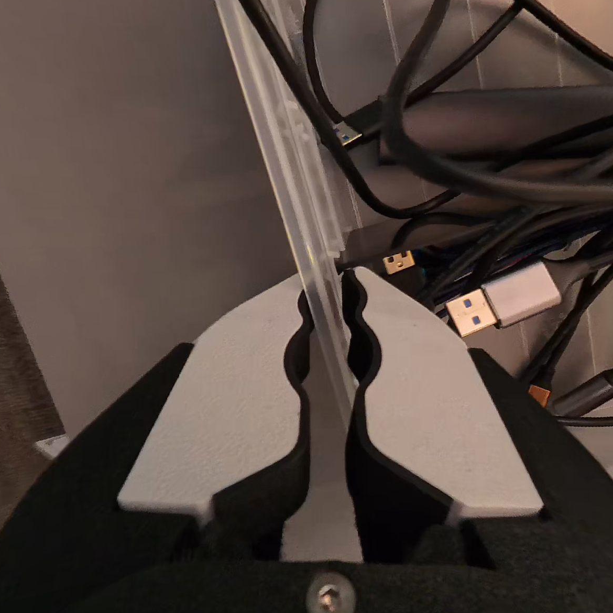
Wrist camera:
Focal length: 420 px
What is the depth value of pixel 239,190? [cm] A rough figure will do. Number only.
21
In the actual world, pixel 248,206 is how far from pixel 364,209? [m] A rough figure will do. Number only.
0.06
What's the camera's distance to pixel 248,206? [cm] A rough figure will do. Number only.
21
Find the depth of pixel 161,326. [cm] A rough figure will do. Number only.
23
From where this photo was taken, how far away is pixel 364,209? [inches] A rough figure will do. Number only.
8
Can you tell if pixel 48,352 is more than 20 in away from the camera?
no
